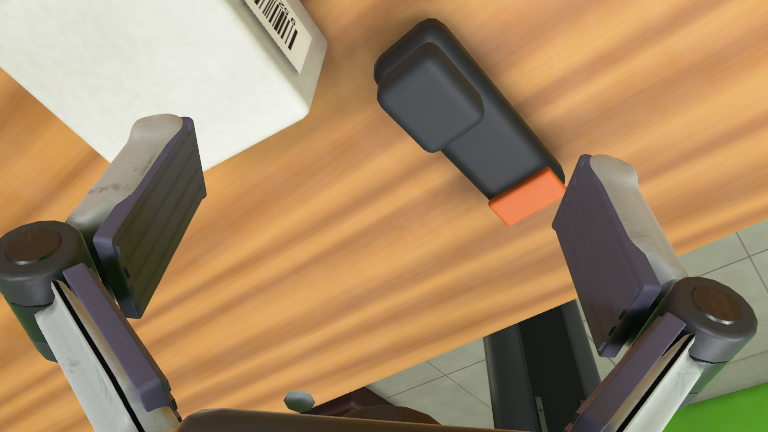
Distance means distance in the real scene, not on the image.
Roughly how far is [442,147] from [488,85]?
50 mm

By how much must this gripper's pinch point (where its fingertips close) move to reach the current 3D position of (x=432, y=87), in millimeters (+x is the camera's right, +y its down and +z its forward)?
(27, -60, 148)

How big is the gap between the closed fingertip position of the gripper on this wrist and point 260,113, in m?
0.147

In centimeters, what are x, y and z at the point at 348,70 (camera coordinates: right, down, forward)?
(-2.4, -9.7, 34.2)

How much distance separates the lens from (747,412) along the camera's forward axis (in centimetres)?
213.5

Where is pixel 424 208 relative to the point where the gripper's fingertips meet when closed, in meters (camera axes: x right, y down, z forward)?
(0.033, 0.005, 0.284)

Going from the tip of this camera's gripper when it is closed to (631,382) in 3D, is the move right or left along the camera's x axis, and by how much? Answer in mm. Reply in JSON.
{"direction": "right", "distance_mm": 39}

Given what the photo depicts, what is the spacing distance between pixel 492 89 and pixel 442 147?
0.168ft

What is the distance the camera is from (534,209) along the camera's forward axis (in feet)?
1.204

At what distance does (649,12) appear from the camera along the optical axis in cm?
31.0

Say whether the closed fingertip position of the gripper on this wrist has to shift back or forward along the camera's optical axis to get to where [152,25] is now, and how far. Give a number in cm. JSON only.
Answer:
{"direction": "forward", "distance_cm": 9.8}

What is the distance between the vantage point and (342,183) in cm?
40.6

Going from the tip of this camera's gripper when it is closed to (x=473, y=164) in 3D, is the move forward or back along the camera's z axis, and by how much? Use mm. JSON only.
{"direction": "forward", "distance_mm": 216}

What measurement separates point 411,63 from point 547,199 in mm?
145

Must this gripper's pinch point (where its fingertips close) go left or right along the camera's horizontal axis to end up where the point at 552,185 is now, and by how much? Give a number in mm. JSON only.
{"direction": "right", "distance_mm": 115}

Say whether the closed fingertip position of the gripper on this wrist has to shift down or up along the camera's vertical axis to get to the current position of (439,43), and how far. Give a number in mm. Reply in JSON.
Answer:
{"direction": "up", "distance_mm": 88}

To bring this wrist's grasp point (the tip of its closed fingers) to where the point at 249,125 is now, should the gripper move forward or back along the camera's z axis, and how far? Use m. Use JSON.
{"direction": "forward", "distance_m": 0.131}

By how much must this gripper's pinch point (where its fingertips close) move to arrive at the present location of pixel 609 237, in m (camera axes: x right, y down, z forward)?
(0.048, 0.016, -0.026)

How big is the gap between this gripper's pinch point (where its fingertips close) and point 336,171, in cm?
26.6

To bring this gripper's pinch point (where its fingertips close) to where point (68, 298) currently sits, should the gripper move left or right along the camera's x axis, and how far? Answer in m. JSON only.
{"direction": "left", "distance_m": 0.052}
